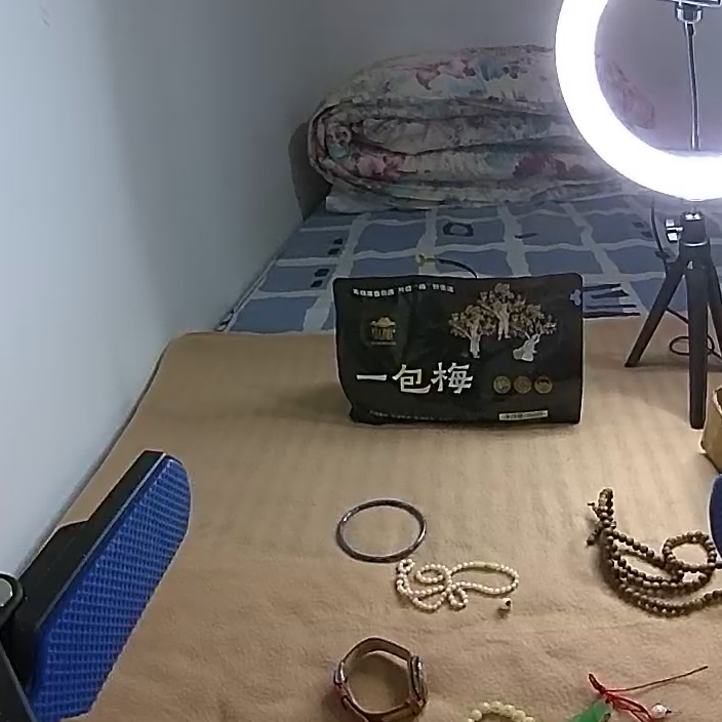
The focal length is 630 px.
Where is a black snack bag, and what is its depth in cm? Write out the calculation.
Location: (459, 351)
Edge pixels: (335, 352), (582, 349)
Span in pixels = sqrt((582 - 335)^2 + (352 - 349)^2) = 247 px
Real span ≈ 23.6 cm
Distance = focal length * real span / span in pixels = 630 * 23.6 / 247 = 60.2 cm
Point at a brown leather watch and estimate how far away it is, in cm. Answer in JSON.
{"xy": [380, 684], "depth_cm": 34.2}
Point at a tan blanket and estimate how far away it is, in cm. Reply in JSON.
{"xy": [257, 477], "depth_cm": 54.1}
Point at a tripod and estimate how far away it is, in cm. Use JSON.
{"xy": [694, 293], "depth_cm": 58.5}
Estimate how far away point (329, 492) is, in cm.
52.1
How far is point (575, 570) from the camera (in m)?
0.423
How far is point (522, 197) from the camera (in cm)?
136.0
